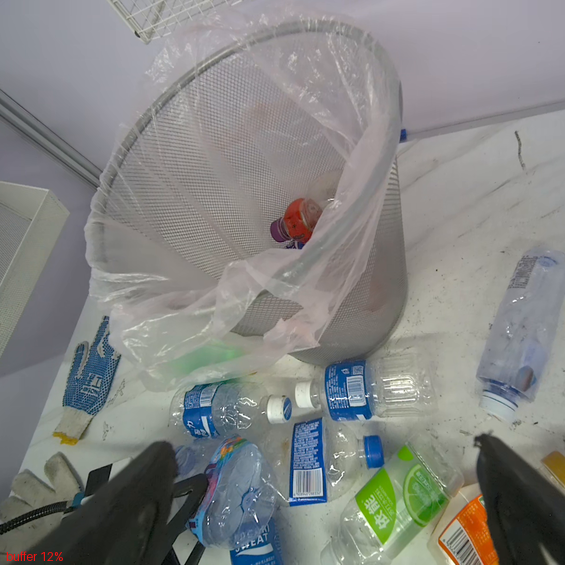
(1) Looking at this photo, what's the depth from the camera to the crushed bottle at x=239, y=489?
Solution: 12.6 inches
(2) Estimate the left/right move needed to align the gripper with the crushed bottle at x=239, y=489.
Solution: left: 3.2 inches
